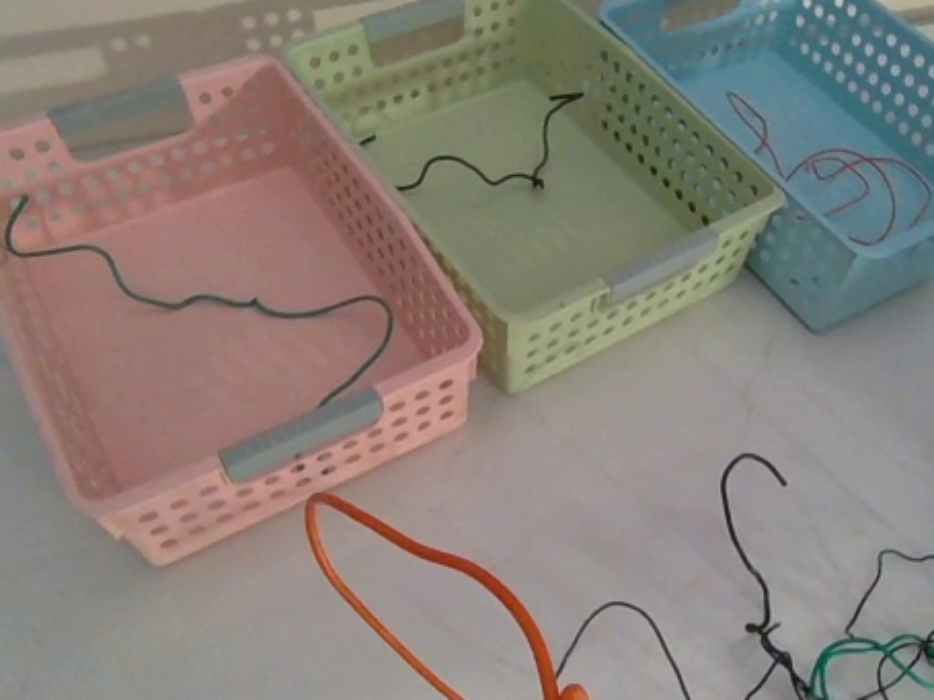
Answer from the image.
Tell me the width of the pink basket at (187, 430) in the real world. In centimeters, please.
21.3

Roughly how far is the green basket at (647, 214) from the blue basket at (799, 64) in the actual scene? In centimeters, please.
23.9

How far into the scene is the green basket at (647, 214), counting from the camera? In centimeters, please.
58.7

